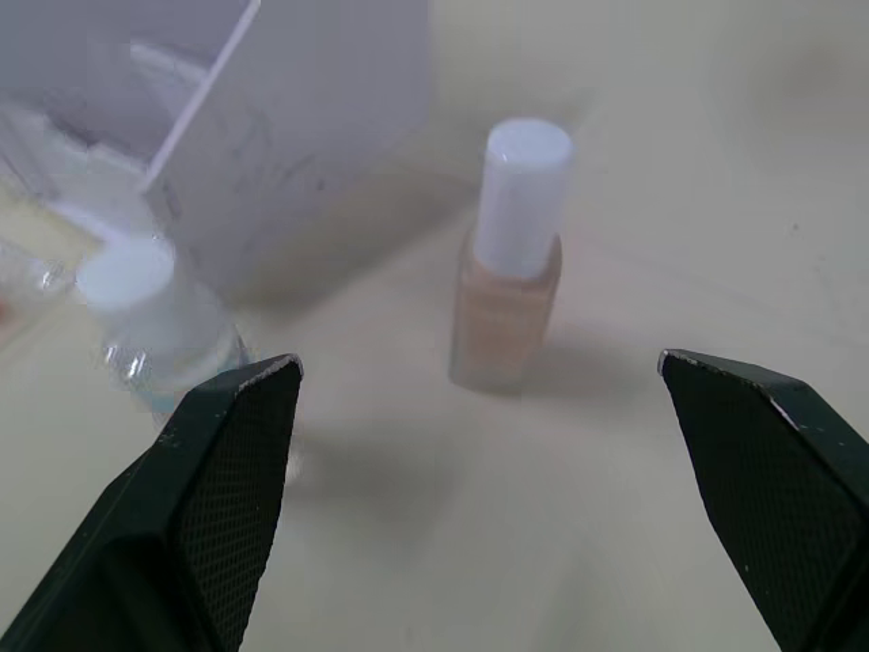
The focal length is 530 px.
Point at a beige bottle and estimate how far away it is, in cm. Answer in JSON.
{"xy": [511, 257], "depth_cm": 16.8}
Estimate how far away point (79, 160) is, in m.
0.22
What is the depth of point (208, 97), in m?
0.20
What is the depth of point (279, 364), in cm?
8.9
